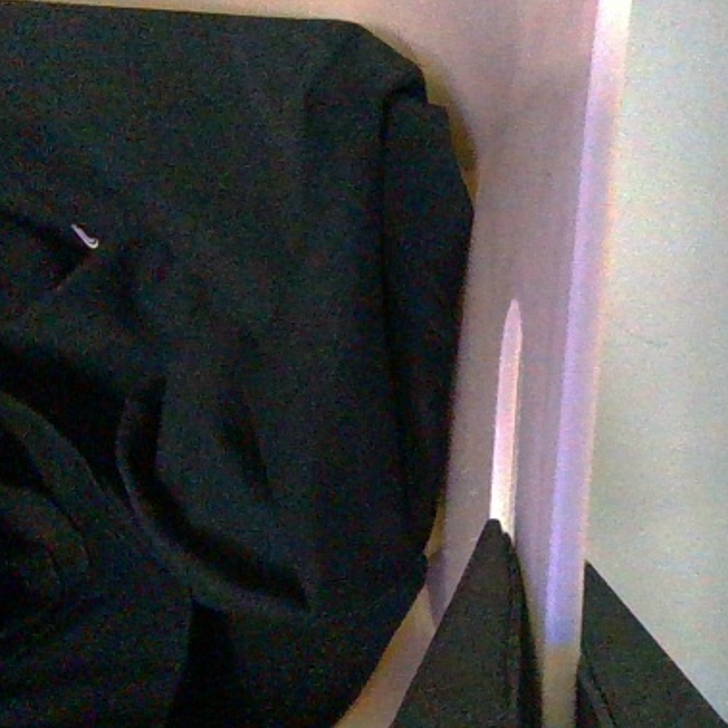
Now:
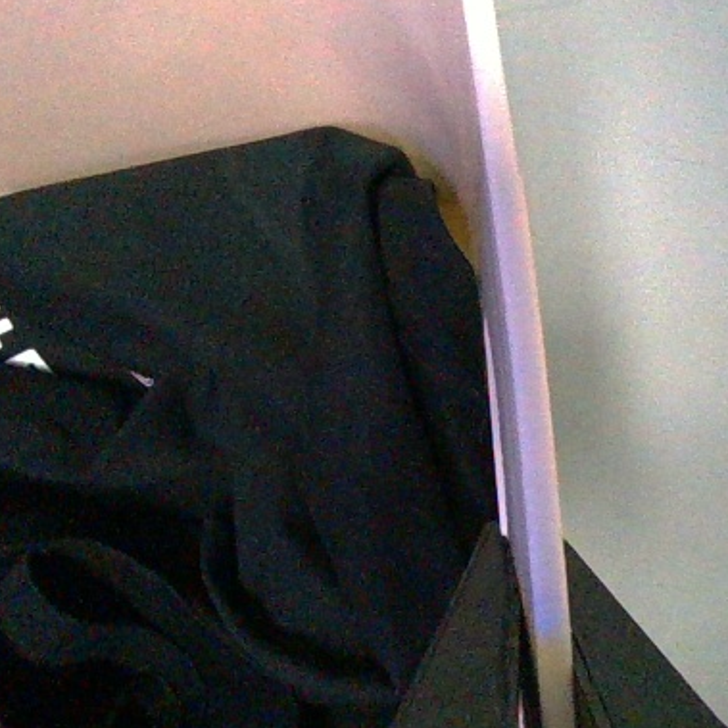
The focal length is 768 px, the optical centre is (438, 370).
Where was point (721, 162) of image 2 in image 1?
[693, 349]
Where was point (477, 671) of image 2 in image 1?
on the gripper
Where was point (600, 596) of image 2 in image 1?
on the gripper
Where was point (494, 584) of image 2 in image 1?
on the gripper
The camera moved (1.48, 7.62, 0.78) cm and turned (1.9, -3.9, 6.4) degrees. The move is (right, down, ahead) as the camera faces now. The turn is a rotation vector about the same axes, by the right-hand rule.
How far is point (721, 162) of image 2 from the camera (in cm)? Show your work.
Same point in image 1: (693, 349)
Lens distortion: small
Corrected for the turn = (693, 349) rotated by (-1.9, 3.9, -6.4) degrees = (749, 342)
Shift in y = 342 - 162 = 180 px
Pixels from centre = 342 - 370 = -28 px
Depth = (focal length · move down - pixels from centre · move ahead) / shift = (768 · 7.62 - (-28) · 0.78) / 180 = (5852.16 - (-21.84)) / 180 = 5874 / 180 = 32.6 cm
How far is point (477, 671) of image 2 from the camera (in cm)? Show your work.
Same point in image 1: it moves with the camera, so can't triangulate
Depth by eye ≈ 7.2 cm
